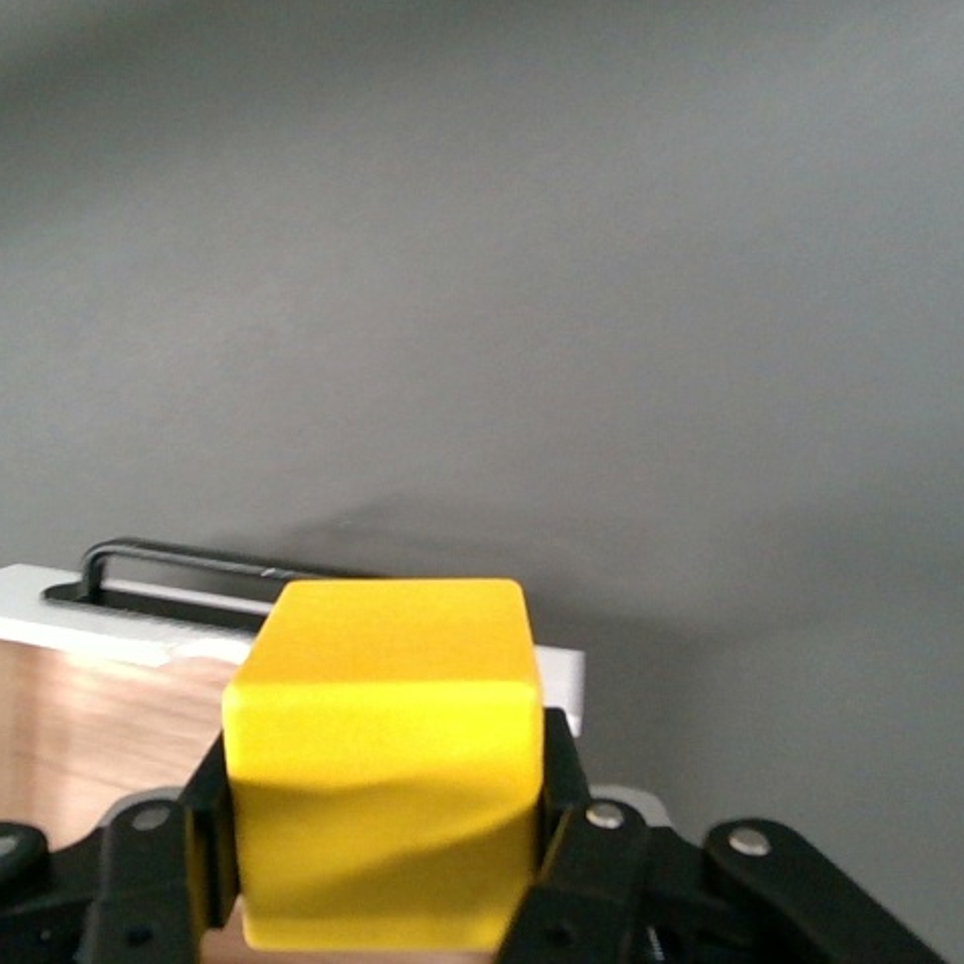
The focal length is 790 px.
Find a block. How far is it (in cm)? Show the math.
Pixel: (384, 758)
Endpoints: (227, 765), (544, 765)
Span in the image = 544 - 227 = 317 px
Actual span ~ 5.0 cm
Distance from the camera = focal length * actual span / span in the image = 790 * 5.0 / 317 = 12.5 cm
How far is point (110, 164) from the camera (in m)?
0.494
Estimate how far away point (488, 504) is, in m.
0.489
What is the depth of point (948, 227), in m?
0.418
